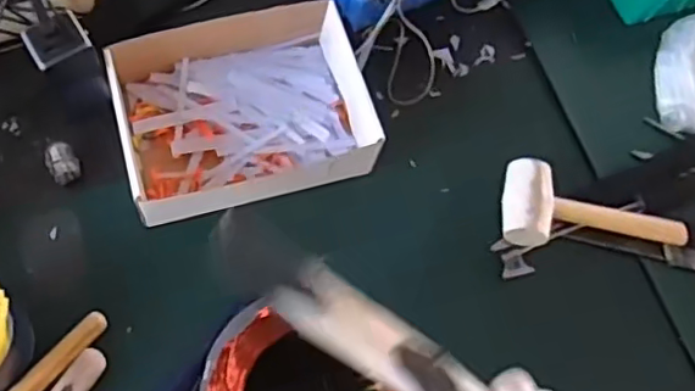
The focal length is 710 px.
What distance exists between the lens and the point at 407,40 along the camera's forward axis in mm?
802

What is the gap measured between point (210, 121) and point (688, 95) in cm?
50.4

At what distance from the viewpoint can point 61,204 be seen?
686mm

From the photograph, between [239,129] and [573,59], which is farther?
[573,59]

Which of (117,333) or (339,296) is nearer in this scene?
(339,296)

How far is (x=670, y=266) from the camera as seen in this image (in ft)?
2.493

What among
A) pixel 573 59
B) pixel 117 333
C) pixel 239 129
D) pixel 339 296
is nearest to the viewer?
pixel 339 296

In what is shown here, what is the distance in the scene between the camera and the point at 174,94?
72.1 centimetres

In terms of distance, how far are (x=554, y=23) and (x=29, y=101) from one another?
1.961 ft

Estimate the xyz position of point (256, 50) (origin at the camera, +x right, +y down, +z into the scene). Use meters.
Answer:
(-0.101, -0.161, 0.768)

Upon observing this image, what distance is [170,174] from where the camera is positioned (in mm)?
707

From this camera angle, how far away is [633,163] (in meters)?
0.789

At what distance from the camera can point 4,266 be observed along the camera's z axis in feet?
2.149

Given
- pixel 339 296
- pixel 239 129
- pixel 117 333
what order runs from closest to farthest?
pixel 339 296 < pixel 117 333 < pixel 239 129

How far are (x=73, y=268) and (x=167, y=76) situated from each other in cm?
22.3

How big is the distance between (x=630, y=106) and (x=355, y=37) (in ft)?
0.999

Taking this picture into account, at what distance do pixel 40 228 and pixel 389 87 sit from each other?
1.309ft

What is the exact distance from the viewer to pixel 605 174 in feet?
2.567

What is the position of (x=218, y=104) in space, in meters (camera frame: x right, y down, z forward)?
(-0.136, -0.096, 0.729)

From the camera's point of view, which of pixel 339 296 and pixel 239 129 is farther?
pixel 239 129

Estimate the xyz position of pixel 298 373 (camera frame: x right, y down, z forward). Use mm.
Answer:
(-44, 150, 612)

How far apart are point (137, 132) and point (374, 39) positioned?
28.9 centimetres

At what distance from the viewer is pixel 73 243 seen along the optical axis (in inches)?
26.63
